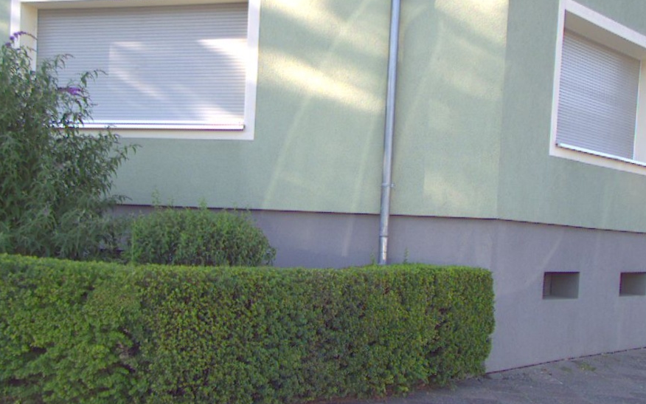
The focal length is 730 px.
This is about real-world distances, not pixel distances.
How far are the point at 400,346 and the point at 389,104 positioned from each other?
271 cm

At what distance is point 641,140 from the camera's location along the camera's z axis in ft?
36.2

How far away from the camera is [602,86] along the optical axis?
10.2 m

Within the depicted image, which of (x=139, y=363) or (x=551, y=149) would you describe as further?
(x=551, y=149)

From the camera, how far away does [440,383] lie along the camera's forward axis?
714 cm

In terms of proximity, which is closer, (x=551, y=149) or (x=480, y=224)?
(x=480, y=224)

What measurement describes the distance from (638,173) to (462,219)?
11.5 feet

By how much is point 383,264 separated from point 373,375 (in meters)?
0.95

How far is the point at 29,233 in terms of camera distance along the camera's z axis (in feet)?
20.5

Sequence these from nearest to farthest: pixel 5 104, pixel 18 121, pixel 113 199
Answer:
pixel 5 104, pixel 18 121, pixel 113 199

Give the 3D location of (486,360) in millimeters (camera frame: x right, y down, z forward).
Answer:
(1636, 1556, 7542)

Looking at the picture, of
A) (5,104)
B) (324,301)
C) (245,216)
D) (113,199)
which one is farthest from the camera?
(113,199)

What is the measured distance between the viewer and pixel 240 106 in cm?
873

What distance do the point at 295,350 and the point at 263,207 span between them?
318 cm

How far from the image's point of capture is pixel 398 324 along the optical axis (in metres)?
6.34

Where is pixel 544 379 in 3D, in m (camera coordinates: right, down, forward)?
(2.26, 1.76, 7.72)

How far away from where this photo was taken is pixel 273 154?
27.1 ft

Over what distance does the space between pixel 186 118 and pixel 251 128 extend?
0.96m

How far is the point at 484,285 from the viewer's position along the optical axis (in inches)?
289

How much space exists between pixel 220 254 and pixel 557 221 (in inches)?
175

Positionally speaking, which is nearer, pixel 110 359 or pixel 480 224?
pixel 110 359

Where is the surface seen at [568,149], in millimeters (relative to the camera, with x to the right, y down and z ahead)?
(2806, -563, 8895)

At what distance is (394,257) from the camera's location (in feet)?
26.4
